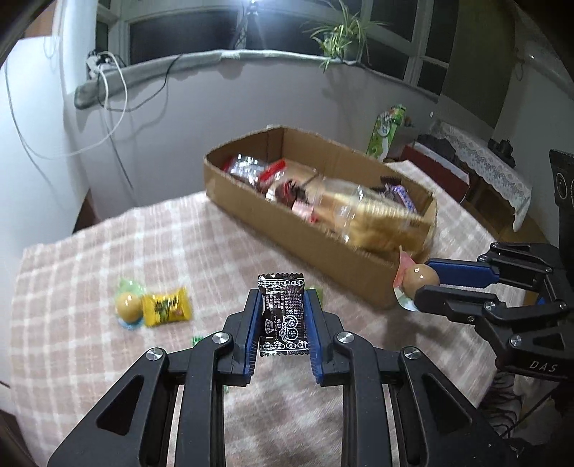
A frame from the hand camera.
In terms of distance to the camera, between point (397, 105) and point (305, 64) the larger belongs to point (397, 105).
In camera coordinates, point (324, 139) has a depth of 11.6 inches.
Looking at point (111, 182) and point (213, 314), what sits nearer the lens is point (213, 314).
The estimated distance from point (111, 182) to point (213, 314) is 24.3 inches.
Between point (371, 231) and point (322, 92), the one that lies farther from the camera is point (322, 92).
